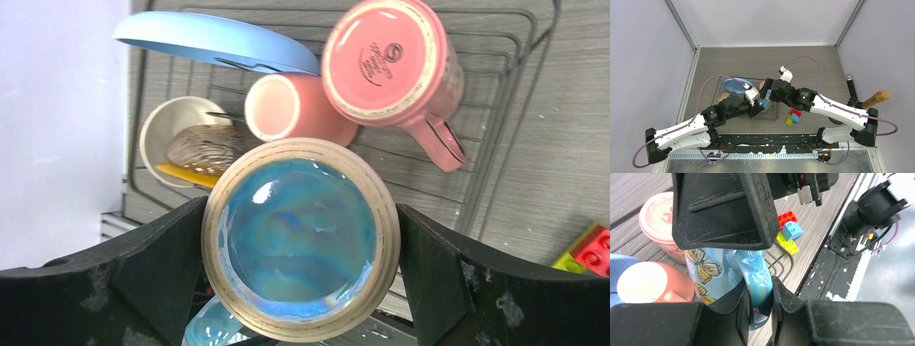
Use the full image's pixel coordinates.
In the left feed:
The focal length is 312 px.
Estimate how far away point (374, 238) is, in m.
0.12
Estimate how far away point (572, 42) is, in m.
0.26
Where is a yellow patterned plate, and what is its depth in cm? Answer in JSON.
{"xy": [205, 147], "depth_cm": 30.6}
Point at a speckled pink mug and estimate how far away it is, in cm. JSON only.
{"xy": [385, 61], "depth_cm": 20.6}
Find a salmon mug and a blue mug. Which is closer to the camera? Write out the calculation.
Salmon mug: at (288, 107), depth ≈ 26.1 cm
Blue mug: at (298, 238), depth ≈ 12.6 cm
Comparison: 12.6 < 26.1
Closer: blue mug
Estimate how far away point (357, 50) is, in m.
0.21
